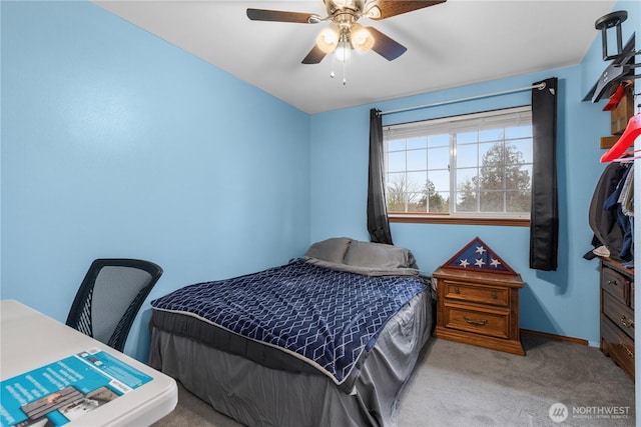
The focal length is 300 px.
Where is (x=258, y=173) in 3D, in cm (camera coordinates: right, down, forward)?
(-66, -43, 316)

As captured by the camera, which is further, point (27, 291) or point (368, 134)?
point (368, 134)

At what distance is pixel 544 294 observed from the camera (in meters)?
2.75

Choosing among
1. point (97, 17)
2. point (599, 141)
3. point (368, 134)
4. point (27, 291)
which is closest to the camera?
point (27, 291)

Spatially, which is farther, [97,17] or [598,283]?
[598,283]

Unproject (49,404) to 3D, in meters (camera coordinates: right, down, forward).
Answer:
(-0.58, 0.41, 0.64)

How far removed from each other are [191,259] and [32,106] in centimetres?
139

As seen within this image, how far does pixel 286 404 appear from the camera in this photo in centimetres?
152

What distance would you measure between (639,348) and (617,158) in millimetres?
880

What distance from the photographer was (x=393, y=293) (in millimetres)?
2326

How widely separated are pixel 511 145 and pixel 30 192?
3744mm

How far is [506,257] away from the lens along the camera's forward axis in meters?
2.87

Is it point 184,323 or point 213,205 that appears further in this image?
point 213,205

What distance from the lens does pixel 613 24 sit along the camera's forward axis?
4.14ft

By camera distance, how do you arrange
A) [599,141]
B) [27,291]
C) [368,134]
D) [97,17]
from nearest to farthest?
[27,291] < [97,17] < [599,141] < [368,134]

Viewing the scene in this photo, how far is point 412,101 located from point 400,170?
774mm

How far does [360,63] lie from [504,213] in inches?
79.1

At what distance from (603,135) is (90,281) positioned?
3717mm

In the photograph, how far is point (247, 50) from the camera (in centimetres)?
241

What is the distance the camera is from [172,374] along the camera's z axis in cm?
201

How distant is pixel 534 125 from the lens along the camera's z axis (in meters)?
2.67

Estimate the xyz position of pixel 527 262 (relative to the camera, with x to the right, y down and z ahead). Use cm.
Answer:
(195, 46, 279)

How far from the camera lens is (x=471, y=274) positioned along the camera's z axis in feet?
8.94
